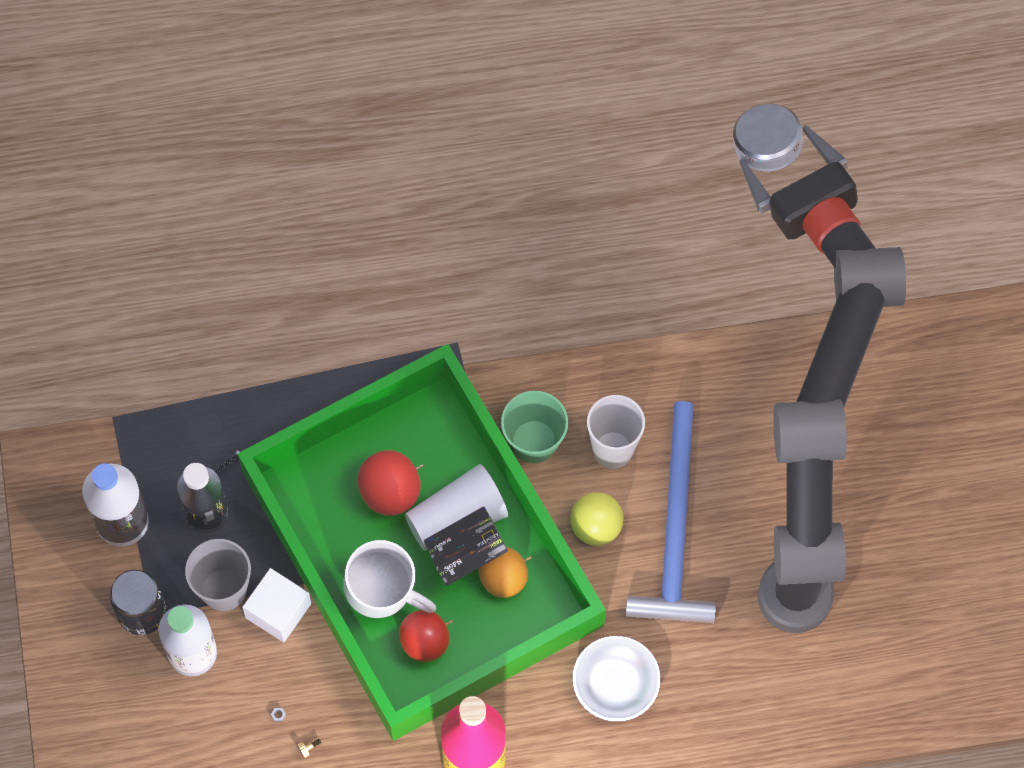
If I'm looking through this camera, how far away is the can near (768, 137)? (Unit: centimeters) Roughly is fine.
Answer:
379 cm.
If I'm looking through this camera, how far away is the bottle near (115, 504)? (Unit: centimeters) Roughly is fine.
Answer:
372 cm.
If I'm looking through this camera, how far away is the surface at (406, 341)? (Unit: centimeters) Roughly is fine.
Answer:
470 cm.
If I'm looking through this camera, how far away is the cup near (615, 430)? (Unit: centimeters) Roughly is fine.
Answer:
390 cm.
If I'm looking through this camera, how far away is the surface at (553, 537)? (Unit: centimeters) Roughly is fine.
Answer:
378 cm.
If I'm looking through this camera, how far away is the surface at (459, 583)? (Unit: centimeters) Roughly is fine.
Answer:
383 cm.
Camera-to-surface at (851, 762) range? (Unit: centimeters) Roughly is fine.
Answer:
376 cm.
